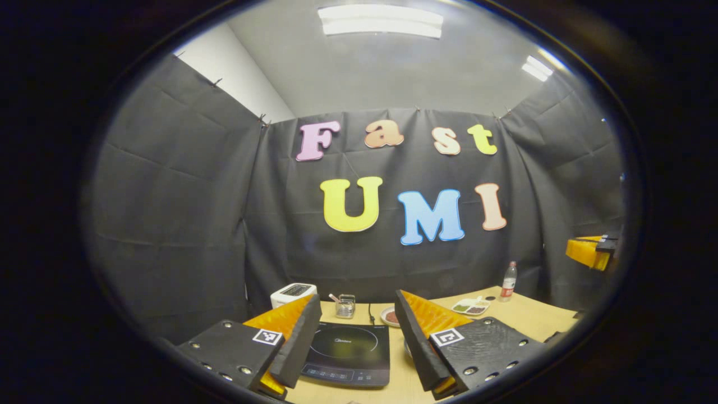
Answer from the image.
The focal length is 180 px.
The photo places the spot at pixel (376, 157) at a depth of one hundred seven centimetres.
Looking at the spot at pixel (480, 306) and the spot at pixel (460, 193), what sits nearer the lens is the spot at pixel (480, 306).
As far as I can tell, the spot at pixel (326, 194) is one hundred two centimetres from the camera.
The vector from the spot at pixel (376, 157) to the spot at pixel (408, 249) has a length of sixty-five centimetres.
Measured point to point, the spot at pixel (480, 306) and the spot at pixel (460, 193) are seventy-three centimetres apart.
Along the camera's viewing axis, the spot at pixel (357, 100) is two hundred thirty-one centimetres out.
